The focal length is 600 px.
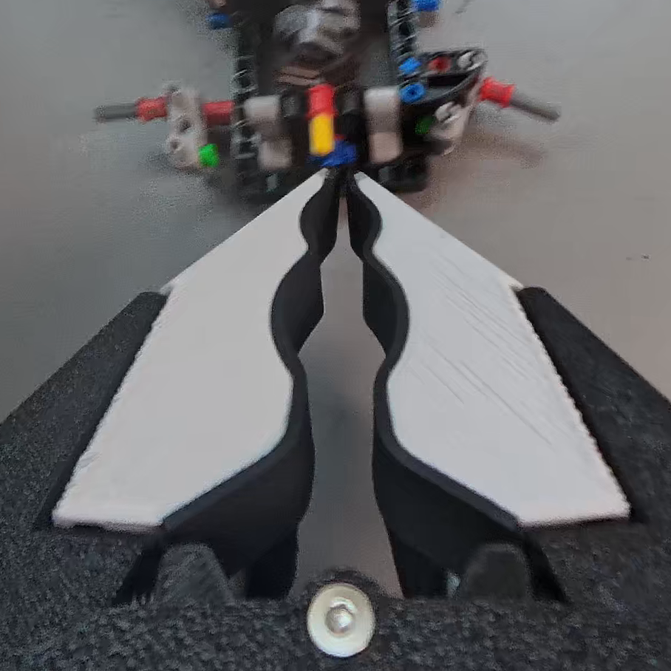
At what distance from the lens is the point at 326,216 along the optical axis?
0.124 meters

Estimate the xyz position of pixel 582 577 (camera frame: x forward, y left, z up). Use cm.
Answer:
(6.3, -2.4, -2.3)

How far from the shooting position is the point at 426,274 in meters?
0.099

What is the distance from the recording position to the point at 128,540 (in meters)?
0.067

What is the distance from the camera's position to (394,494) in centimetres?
7.9

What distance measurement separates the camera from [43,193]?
0.188 m

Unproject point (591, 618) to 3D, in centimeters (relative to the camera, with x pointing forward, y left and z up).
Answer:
(5.7, -2.2, -2.4)

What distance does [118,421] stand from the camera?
7.7 cm

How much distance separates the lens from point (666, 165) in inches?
6.31

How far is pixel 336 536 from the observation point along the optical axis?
0.170 meters

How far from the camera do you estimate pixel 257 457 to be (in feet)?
0.240
